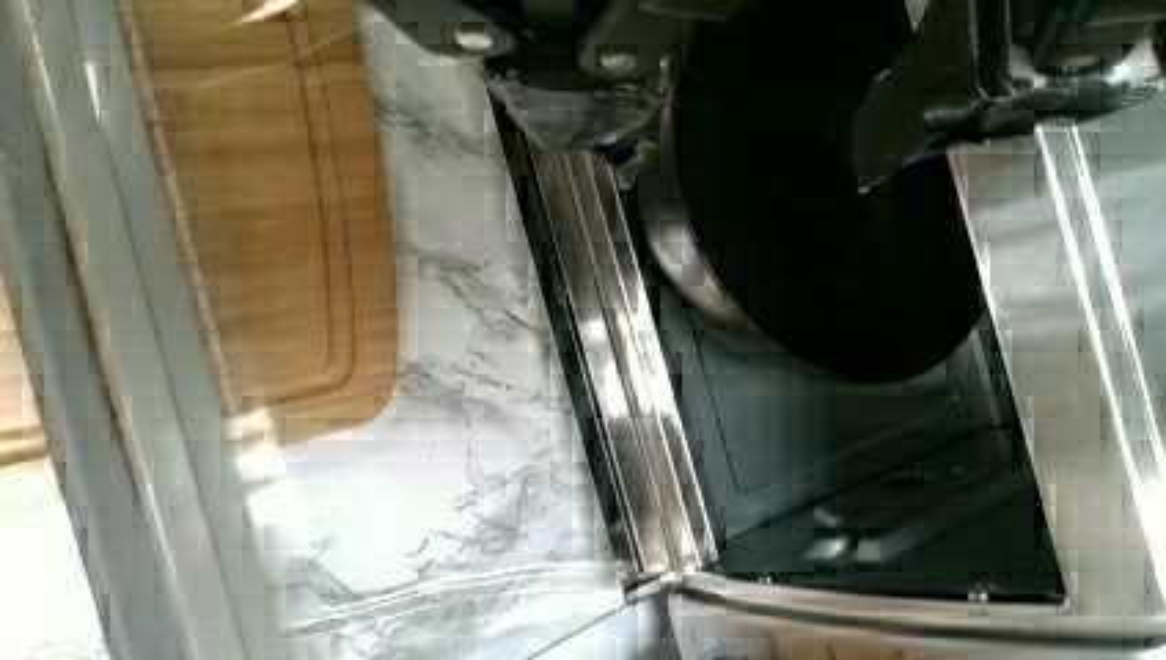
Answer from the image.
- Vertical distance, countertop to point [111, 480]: 7 centimeters
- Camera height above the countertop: 33 centimeters
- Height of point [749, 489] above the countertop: 4 centimeters
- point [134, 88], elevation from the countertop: 7 centimeters
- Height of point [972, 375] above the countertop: 3 centimeters
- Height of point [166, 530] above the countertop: 8 centimeters
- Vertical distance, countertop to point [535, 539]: 0 centimeters
